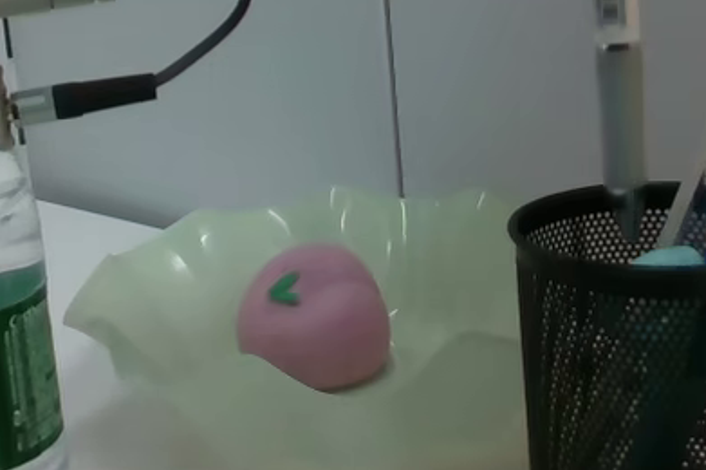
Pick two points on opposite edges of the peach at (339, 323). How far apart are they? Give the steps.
True span ~ 6.5 cm
Opposite edges: (254, 280), (390, 350)
Span in pixels = sqrt((390 - 254)**2 + (350 - 280)**2) = 153 px
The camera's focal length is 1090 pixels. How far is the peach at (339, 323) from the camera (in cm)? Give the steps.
Depth = focal length * true span / span in pixels = 1090 * 6.5 / 153 = 46.3 cm
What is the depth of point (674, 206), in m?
0.327
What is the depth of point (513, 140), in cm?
51.0
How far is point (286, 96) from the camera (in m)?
0.624
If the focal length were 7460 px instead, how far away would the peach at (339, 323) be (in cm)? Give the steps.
Depth = focal length * true span / span in pixels = 7460 * 6.5 / 153 = 316.9 cm
